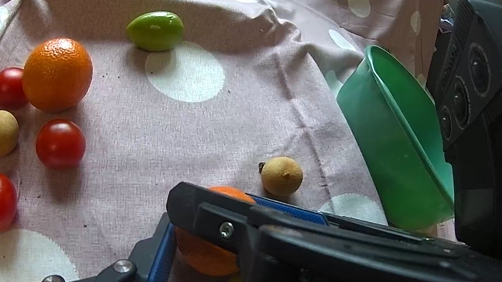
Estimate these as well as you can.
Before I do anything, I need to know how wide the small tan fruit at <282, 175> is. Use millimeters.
around 26 mm
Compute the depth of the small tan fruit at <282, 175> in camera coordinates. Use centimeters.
around 15.0 cm
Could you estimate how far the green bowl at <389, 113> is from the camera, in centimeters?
around 14.5 cm
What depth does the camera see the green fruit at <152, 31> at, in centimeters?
around 16.9 cm
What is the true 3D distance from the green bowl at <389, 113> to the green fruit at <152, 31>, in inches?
around 7.4 in
